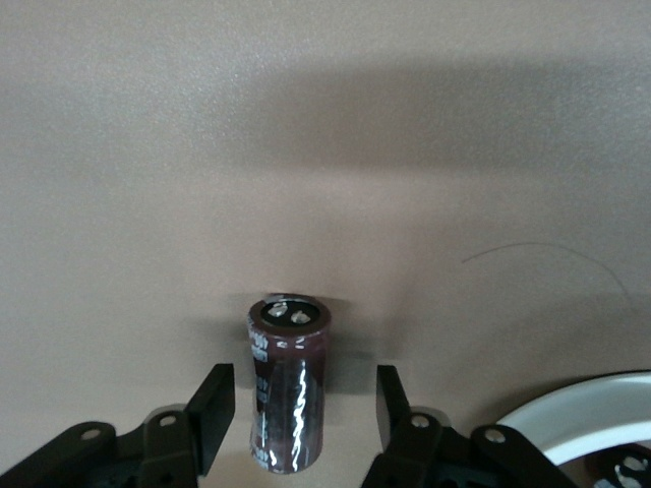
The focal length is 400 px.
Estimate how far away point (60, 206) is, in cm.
14.8
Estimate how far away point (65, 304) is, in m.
0.162
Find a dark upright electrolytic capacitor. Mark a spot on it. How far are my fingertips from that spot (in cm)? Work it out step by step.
Where the fingertips would meet: at (304, 397), depth ≈ 16.4 cm
Dark upright electrolytic capacitor: at (288, 381), depth ≈ 13.5 cm
Forward = object depth − fingertip depth = 13.5 − 16.4 = -2.9 cm
Right of the fingertips ≈ -0.4 cm
Down from the fingertips ≈ -1.6 cm
Straight-line distance = √(forward² + right² + down²) = √((-2.9)² + (-0.4)² + (-1.6)²) = 3.3 cm
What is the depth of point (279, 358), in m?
0.132
